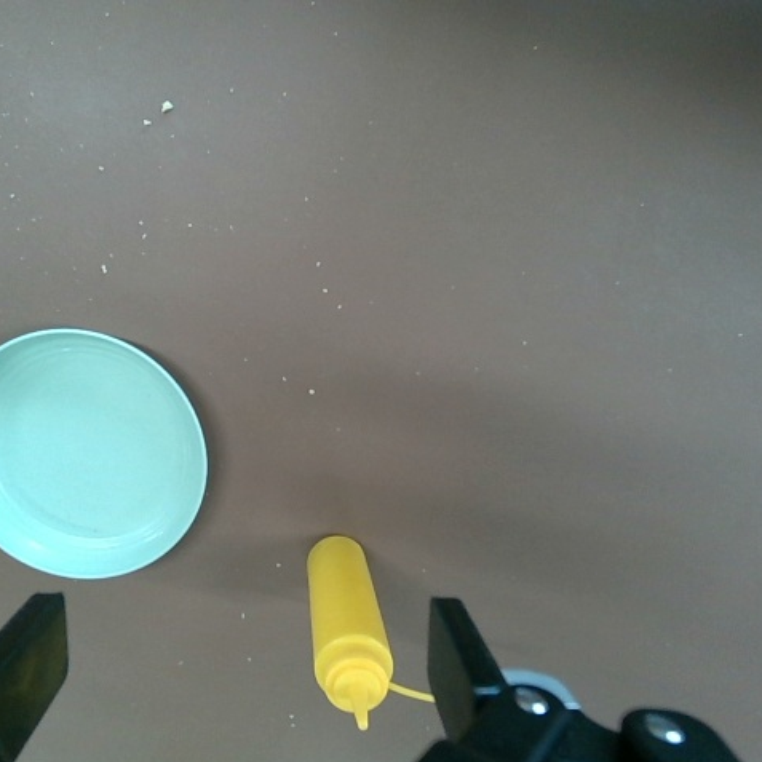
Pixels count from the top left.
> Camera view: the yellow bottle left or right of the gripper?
right
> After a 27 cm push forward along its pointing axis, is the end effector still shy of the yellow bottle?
no
